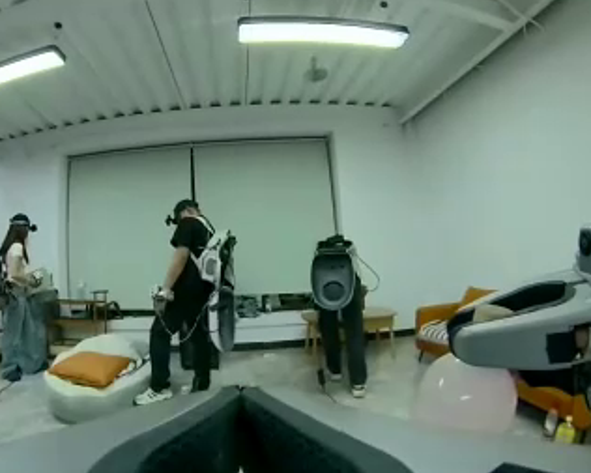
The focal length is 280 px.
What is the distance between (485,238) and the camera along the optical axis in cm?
274.0

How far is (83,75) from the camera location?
2.110m

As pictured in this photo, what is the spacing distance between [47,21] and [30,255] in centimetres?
297.0

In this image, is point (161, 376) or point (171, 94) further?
point (171, 94)

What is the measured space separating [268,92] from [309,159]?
39.30 inches

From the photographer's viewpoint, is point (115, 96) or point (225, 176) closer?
point (115, 96)

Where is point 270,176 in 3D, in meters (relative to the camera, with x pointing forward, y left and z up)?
(3.590, 0.310, 0.774)

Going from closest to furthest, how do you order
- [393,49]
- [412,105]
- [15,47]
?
[15,47] → [393,49] → [412,105]

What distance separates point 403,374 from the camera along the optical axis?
2410mm

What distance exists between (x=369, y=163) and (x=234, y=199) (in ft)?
5.854

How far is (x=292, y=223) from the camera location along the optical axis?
3.594 metres

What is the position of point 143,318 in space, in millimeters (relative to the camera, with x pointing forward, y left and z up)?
(3038, 1856, -1020)

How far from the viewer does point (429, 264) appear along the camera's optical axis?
3.677 m

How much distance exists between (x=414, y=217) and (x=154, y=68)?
3.494 m

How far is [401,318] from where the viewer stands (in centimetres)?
354.7

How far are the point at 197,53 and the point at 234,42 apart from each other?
1.207ft

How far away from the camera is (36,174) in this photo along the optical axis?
2837 mm

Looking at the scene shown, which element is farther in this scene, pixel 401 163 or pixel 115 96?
pixel 401 163

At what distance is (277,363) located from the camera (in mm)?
2684

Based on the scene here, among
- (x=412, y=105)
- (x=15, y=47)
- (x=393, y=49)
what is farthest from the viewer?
(x=412, y=105)

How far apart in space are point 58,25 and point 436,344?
4.100 metres

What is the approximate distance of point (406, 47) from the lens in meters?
2.477

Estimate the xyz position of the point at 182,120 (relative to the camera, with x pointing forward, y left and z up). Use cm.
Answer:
(324.3, 137.6, 149.9)
